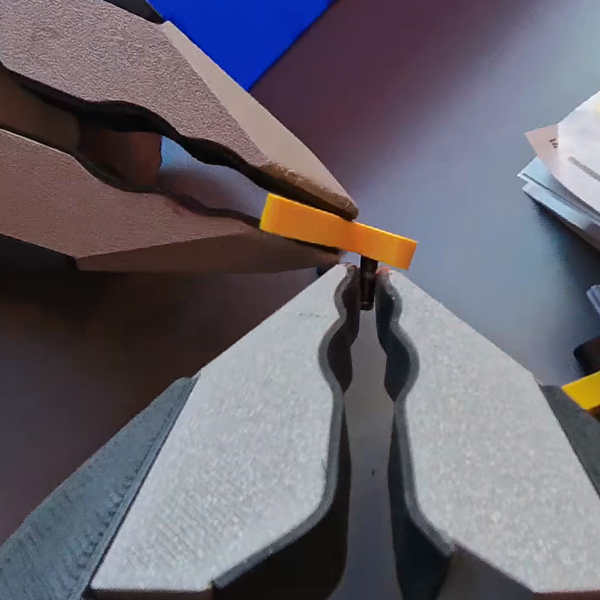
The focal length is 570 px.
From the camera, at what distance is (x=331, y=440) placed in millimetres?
84

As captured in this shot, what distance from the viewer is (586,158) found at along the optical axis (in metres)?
0.135

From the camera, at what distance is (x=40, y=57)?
150 millimetres

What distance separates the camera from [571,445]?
0.078m

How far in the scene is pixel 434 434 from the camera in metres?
0.082

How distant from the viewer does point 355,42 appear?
0.247 m

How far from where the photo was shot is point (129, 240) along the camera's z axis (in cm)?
14.7

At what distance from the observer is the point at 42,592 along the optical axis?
0.218ft

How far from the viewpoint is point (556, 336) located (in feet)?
0.498
